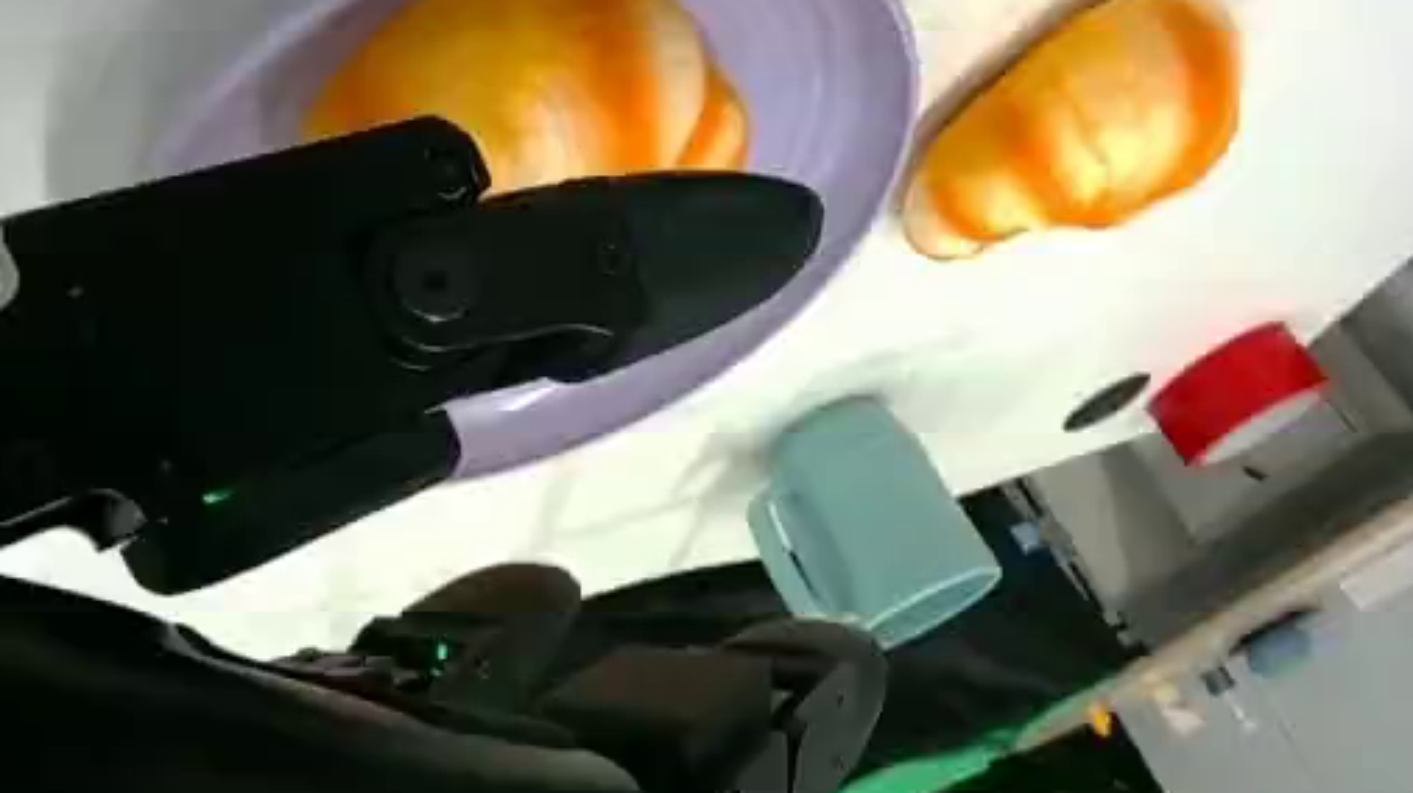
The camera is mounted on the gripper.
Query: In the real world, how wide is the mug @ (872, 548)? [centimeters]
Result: about 8.8 centimeters
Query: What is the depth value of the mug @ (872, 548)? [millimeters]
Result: about 468 millimeters
